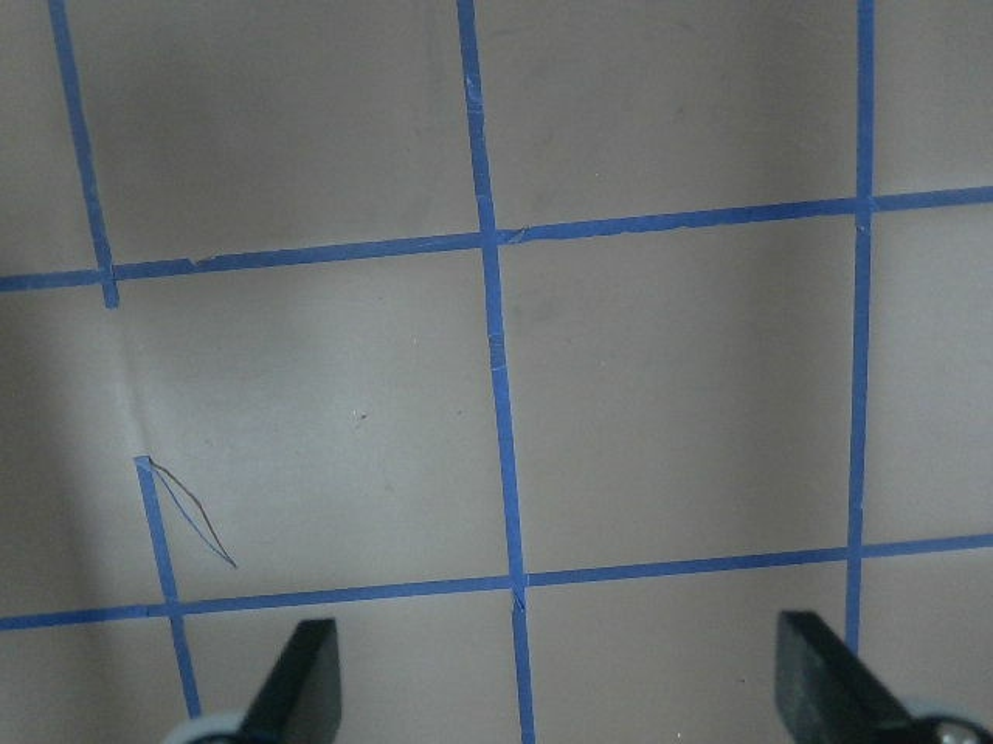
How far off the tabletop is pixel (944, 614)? 0 millimetres
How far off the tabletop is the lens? 466 millimetres
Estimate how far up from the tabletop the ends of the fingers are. 323 millimetres
